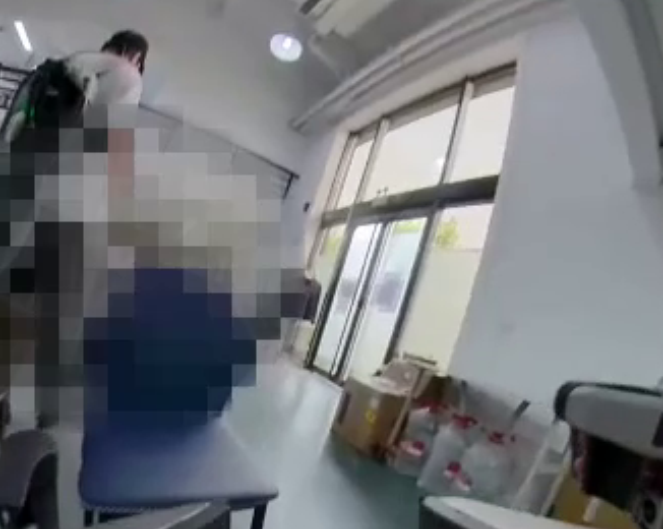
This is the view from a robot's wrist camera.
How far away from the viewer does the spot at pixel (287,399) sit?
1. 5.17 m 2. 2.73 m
2.
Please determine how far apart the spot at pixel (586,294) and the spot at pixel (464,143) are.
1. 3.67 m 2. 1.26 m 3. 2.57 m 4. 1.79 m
3.
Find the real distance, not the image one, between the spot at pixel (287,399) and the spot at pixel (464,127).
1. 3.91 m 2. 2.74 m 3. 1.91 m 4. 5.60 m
1.
